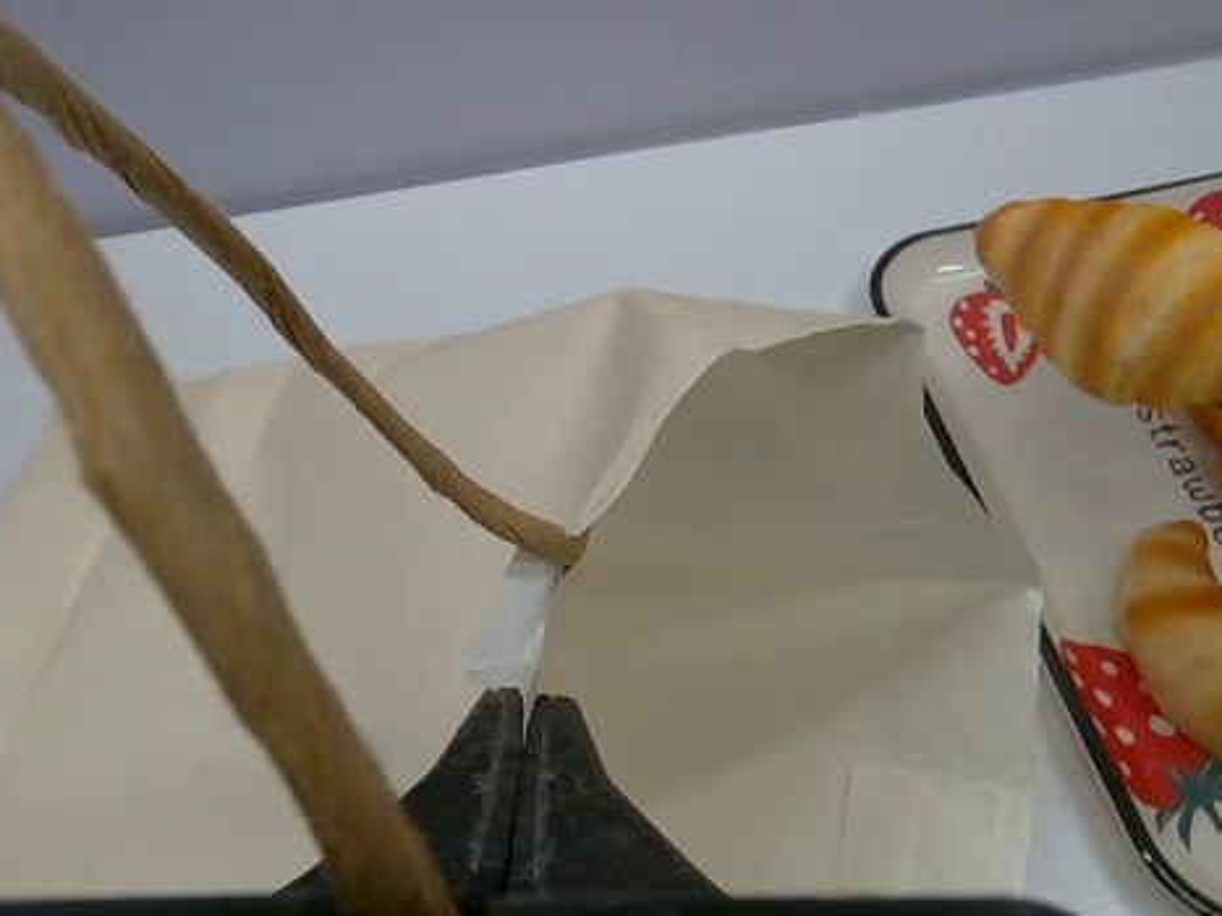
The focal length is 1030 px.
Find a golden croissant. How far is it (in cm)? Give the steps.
Pixel: (1136, 297)
Edge pixels: (1168, 208), (1168, 409)
Size in pixels = 409 - 208 = 201 px
Real size: about 6.7 cm
Distance = focal length * real size / size in pixels = 1030 * 6.7 / 201 = 34.3 cm
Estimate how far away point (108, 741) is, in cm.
38.7
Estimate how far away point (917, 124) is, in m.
0.580
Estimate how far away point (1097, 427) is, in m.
0.463
